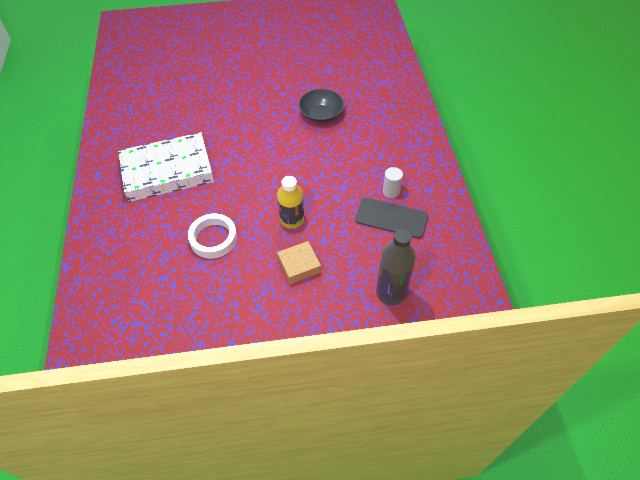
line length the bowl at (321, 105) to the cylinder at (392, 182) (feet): 1.1
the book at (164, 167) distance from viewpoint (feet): 4.1
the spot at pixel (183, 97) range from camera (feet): 4.8
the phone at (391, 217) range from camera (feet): 4.0
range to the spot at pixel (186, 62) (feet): 5.0
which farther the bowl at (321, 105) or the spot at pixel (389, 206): bowl at (321, 105)
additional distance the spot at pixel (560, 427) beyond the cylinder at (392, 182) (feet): 1.1
